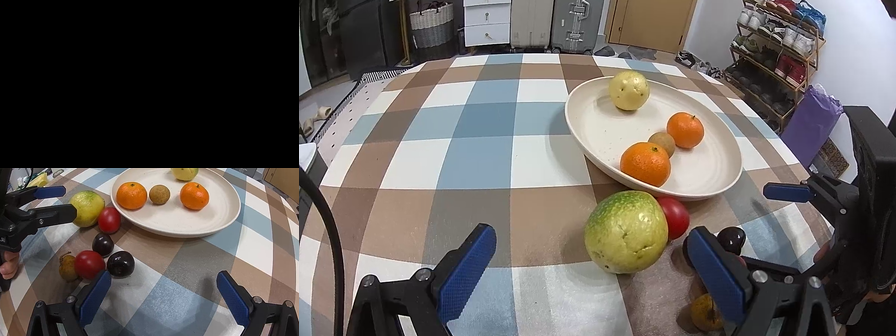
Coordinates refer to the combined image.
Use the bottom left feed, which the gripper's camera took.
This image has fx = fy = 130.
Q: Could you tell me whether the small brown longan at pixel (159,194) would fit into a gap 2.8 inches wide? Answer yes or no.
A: yes
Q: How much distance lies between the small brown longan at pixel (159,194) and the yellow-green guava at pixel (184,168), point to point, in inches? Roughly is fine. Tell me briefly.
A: ~3 inches
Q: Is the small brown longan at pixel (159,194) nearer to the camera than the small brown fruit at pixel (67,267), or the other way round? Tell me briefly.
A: The small brown fruit, it seems.
